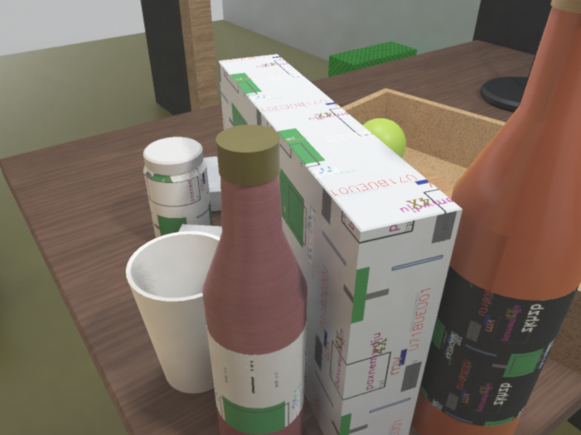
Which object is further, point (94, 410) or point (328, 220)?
point (94, 410)

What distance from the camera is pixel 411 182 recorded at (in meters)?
0.272

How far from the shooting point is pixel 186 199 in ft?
1.632

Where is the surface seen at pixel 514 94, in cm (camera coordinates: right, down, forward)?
(38.1, -20.9, 87.4)

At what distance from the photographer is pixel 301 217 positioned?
31.4 centimetres

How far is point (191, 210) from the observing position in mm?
507

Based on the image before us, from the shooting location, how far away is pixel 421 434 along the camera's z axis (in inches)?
14.19

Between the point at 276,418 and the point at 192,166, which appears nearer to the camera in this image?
the point at 276,418

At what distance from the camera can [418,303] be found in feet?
0.920

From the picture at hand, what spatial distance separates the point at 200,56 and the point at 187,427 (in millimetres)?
1663

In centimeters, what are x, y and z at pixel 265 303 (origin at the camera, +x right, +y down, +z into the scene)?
(-1.3, 4.5, 26.1)

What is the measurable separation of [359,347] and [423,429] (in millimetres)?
119

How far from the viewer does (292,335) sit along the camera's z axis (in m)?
0.280

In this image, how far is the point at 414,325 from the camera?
0.290m

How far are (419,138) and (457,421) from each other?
0.467 m

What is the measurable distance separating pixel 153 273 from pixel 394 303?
0.627 feet

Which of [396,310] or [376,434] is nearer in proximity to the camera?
[396,310]

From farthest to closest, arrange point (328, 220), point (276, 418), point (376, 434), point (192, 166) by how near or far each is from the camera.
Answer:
point (192, 166)
point (376, 434)
point (276, 418)
point (328, 220)

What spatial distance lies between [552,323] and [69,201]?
0.545m

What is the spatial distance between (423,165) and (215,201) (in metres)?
0.294

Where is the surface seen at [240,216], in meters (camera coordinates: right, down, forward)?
(-0.024, 0.000, 0.243)

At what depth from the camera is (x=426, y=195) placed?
260 mm

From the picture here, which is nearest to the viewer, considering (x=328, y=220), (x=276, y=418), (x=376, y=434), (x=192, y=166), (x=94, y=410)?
(x=328, y=220)
